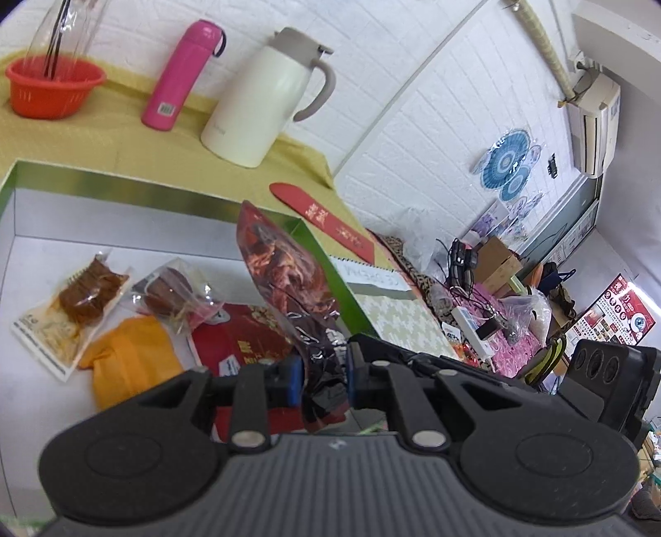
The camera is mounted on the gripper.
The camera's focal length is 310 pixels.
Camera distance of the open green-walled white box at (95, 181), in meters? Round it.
Estimated at 0.16 meters.

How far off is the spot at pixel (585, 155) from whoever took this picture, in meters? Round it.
Roughly 1.22 meters from the viewpoint.

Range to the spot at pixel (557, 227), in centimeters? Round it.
That's 209 centimeters.

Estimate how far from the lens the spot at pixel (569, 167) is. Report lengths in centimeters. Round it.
144 centimeters from the camera.

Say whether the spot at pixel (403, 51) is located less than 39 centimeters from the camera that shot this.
No.

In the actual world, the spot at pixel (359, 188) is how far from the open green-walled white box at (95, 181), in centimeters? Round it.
It comes to 75 centimeters.

